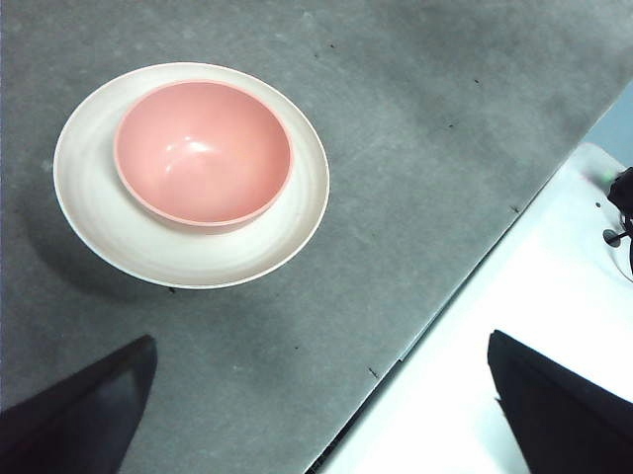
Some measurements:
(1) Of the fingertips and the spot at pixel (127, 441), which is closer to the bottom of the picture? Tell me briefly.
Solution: The spot at pixel (127, 441) is nearer the bottom of the picture than the fingertips.
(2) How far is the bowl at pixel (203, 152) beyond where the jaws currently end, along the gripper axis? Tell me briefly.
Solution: Around 26.9 centimetres to go.
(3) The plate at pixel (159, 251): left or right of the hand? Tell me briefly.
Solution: Left!
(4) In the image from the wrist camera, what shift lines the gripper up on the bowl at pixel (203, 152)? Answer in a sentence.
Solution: Move the gripper 10.1 centimetres to the left and 0.7 centimetres up.
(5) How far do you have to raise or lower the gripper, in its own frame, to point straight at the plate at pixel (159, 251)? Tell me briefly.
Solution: It's 5.3 centimetres down.
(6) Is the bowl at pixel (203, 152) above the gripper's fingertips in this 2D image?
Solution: Yes.
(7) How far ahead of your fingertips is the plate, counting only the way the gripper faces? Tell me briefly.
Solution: About 19.7 centimetres.
